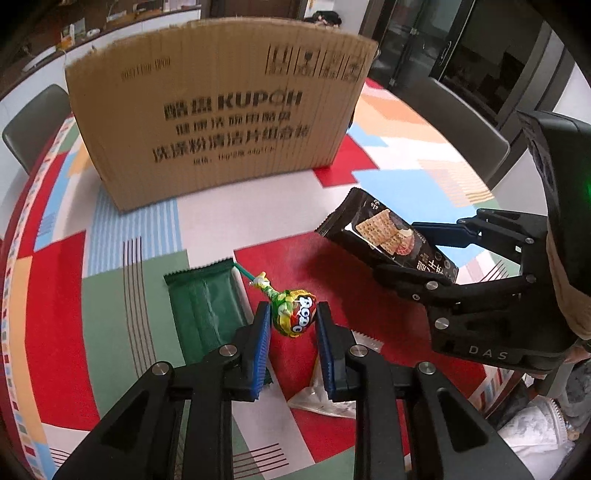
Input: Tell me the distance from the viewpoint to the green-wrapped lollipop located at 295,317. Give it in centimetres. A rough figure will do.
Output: Roughly 11 cm.
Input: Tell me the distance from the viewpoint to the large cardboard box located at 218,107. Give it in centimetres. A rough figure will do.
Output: Roughly 13 cm.
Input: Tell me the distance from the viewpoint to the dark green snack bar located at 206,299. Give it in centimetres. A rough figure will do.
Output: Roughly 15 cm.
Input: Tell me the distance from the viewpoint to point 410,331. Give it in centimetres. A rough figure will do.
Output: Roughly 17 cm.
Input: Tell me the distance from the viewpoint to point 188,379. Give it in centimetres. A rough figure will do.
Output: Roughly 6 cm.
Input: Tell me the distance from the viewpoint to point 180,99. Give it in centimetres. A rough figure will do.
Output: Roughly 11 cm.
